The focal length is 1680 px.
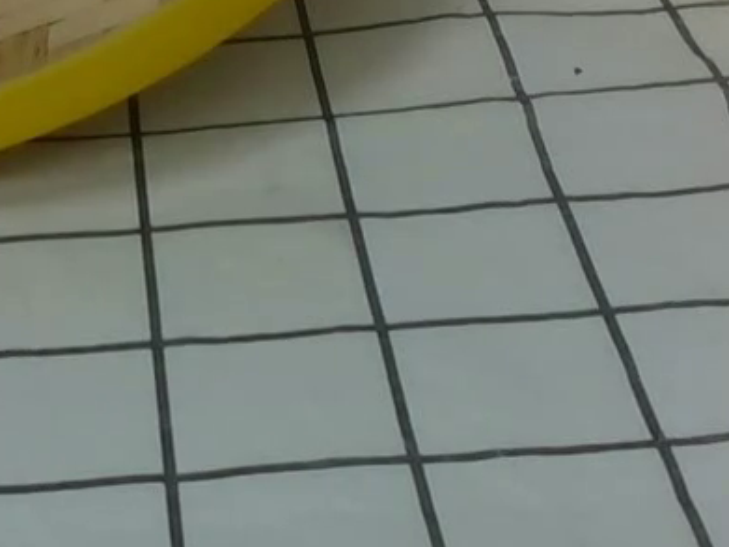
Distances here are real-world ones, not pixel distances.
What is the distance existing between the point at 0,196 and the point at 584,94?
0.149 metres

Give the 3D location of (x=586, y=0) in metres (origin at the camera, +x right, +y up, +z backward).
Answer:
(0.058, 0.073, -0.471)

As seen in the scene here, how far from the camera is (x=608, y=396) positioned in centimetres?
34.7

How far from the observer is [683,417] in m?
0.344

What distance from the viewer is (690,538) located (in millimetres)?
318

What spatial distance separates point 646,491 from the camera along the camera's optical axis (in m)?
0.327

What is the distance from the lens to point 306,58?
0.440 meters

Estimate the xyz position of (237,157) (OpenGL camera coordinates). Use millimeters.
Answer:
(-30, 28, -404)

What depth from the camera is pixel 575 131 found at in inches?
16.60

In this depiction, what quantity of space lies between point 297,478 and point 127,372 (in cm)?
4.5

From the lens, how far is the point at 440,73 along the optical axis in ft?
1.437

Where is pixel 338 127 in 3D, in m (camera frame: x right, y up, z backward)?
(-0.007, 0.035, -0.417)

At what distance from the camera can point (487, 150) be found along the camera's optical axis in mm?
413

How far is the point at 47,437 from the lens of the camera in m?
0.324

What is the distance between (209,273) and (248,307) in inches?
0.56

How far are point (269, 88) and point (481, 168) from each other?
0.060m
